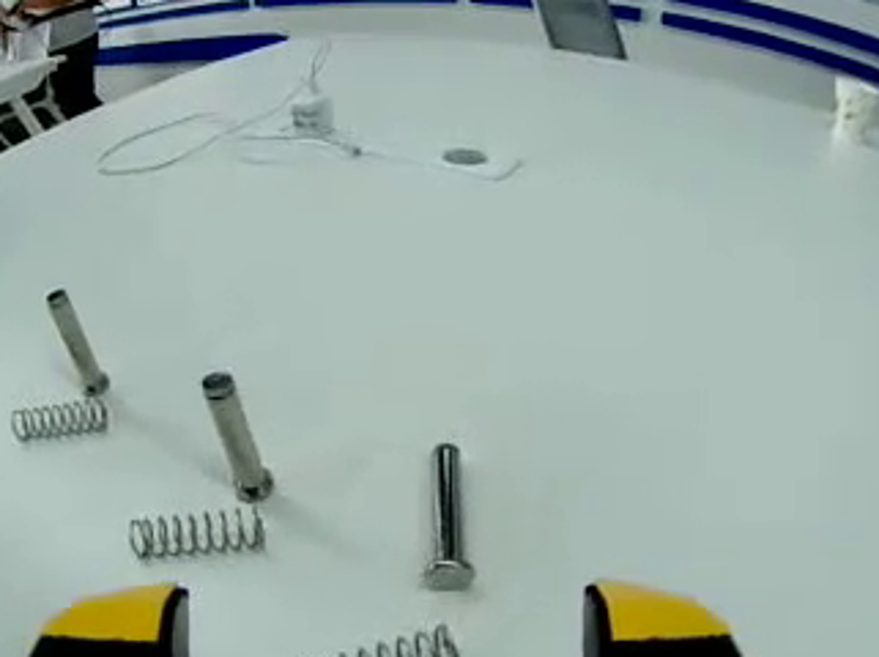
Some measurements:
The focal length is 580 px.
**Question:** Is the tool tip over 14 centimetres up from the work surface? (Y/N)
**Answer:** N.

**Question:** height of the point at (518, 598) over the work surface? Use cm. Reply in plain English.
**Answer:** Relative to the work surface, the height of the point at (518, 598) is 0.0 centimetres.

